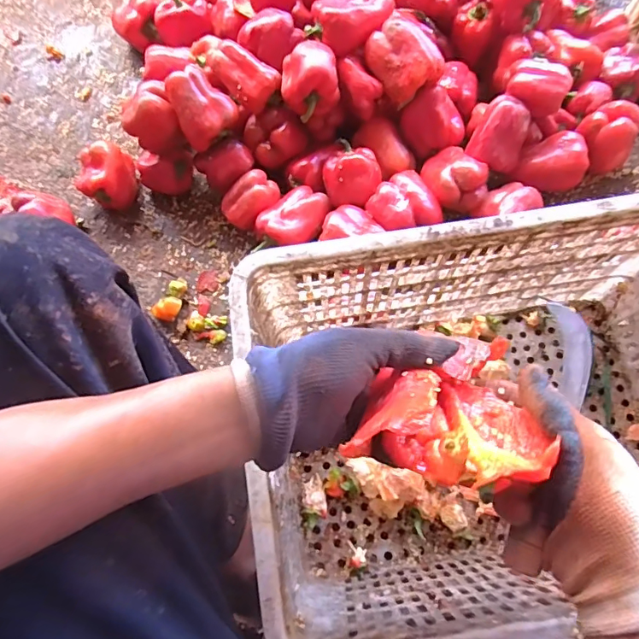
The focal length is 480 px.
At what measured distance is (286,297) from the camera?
1.770 feet

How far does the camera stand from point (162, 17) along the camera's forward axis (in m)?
0.855

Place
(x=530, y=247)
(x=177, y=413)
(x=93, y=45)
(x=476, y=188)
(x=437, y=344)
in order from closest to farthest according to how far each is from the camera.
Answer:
1. (x=177, y=413)
2. (x=437, y=344)
3. (x=530, y=247)
4. (x=476, y=188)
5. (x=93, y=45)

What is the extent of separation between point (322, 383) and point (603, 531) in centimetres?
18.9

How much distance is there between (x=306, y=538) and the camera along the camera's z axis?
2.039 ft

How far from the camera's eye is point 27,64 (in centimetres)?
100.1

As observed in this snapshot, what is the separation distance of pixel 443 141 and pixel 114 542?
27.00 inches

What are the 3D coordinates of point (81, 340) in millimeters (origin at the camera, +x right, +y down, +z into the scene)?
(-158, 14, 320)

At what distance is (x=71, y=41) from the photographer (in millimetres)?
992

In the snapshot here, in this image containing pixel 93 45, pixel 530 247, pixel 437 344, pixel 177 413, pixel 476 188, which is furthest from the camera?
pixel 93 45

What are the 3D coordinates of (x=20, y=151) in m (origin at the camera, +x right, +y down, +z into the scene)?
(-0.569, -0.319, 0.915)

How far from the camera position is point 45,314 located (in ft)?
1.005

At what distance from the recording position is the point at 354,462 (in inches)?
24.84

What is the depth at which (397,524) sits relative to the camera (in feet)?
2.075

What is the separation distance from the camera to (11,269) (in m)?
0.297

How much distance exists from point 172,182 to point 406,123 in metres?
0.392

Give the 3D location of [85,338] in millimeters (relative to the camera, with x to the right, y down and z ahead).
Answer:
(-157, 13, 321)

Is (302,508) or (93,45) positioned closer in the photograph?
(302,508)

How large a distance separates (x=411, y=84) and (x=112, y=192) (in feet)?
1.645

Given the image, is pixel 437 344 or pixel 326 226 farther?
pixel 326 226

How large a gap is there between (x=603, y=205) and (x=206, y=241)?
0.566 metres

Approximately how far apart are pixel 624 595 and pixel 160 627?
0.289 m

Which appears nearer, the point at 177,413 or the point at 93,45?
the point at 177,413
